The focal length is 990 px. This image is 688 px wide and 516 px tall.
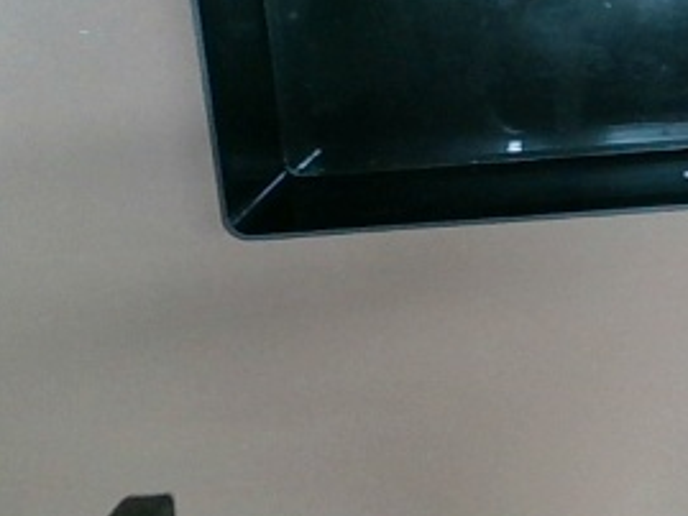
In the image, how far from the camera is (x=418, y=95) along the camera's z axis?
0.604 m

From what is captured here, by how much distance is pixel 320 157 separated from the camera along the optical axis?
0.629 metres

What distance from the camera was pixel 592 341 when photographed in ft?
2.060

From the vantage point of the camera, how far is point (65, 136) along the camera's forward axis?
0.659m

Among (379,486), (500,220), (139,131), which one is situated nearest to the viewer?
(500,220)

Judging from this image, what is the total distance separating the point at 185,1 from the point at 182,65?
0.129 ft

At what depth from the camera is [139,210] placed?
2.180ft

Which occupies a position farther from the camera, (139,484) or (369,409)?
(139,484)

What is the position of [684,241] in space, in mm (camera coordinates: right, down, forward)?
(211, -9, 595)

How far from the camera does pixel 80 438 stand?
0.724 metres

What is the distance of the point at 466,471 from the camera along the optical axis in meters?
0.674

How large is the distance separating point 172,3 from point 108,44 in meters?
0.049

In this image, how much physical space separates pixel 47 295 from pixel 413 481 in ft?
0.881

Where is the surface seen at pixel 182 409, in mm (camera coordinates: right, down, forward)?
(-103, 99, 702)

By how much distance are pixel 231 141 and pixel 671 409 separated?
32.5 centimetres

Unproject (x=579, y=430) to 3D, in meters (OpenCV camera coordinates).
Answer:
(0.154, 0.114, 0.648)

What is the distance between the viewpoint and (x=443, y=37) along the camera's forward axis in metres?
0.589

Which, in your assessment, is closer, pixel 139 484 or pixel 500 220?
pixel 500 220

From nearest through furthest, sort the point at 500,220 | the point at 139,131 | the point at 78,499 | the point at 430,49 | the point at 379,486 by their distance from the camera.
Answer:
the point at 500,220 < the point at 430,49 < the point at 139,131 < the point at 379,486 < the point at 78,499

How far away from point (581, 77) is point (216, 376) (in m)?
0.310

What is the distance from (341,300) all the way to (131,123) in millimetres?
171

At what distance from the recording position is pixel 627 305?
24.23 inches

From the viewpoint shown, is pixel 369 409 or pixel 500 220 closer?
pixel 500 220
